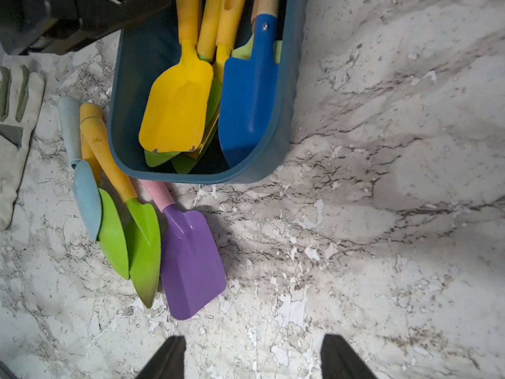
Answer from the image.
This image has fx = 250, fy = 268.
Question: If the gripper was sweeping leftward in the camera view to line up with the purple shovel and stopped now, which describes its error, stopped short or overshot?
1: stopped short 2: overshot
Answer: 1

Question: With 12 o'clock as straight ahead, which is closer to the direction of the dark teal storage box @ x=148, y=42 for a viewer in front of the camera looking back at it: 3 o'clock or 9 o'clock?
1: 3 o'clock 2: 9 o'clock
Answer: 1

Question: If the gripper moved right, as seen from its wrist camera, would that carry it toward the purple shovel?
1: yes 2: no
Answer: 2

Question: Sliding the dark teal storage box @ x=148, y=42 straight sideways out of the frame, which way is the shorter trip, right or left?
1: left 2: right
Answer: 1

